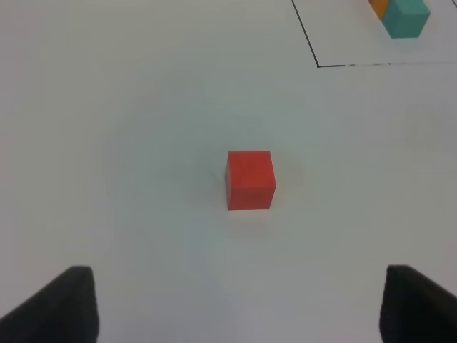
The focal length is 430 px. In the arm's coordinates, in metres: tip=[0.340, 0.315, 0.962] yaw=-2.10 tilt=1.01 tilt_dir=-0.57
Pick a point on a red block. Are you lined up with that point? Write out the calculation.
Red block: pixel (250, 174)
Spot straight below the gripper: below the picture
Gap right in the picture ~ 0.027 m
Gap up in the picture ~ 0.168 m
Picture right, in the arm's axes = (cos(yaw), sin(yaw)) = (cos(-2.10), sin(-2.10)) = (-0.505, -0.863)
Picture up, in the arm's axes = (-sin(yaw), cos(yaw)) = (0.863, -0.505)
Move = gap right * picture right + gap up * picture up = 0.027 * (-0.505, -0.863) + 0.168 * (0.863, -0.505) = (0.131, -0.108) m
New position = tip + move = (0.340, 0.315) + (0.131, -0.108) = (0.471, 0.207) m
Length of the move = sqrt(0.131**2 + (-0.108)**2) = 0.170 m
Lined up (within 0.02 m)? 0.170 >= 0.02, so no
